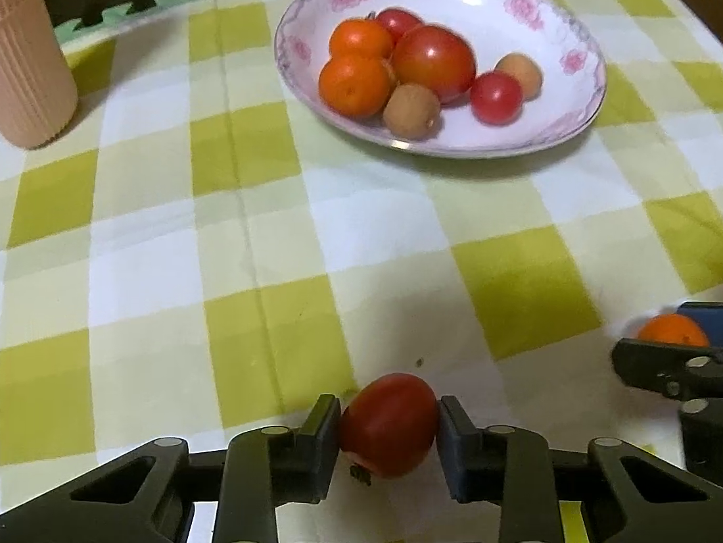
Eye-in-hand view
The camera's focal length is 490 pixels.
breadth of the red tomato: 0.028 m
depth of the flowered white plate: 0.262 m
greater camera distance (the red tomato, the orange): the orange
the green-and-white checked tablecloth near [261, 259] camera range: 0.212 m
